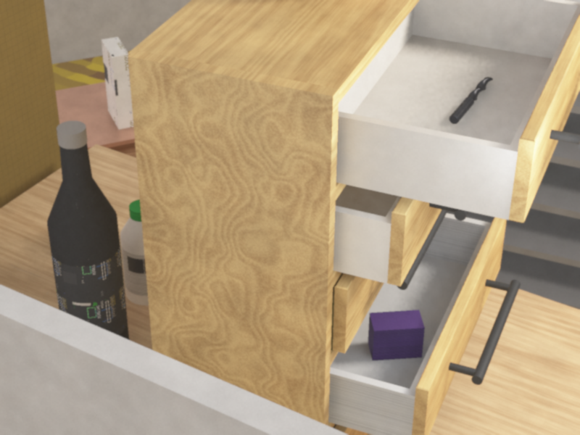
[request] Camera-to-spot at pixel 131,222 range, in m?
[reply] 1.36
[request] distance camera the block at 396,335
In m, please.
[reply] 1.15
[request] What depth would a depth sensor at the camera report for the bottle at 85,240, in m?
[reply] 1.21
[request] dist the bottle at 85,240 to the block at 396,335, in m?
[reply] 0.34
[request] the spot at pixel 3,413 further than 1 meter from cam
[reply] no
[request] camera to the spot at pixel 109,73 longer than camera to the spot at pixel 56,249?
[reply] yes
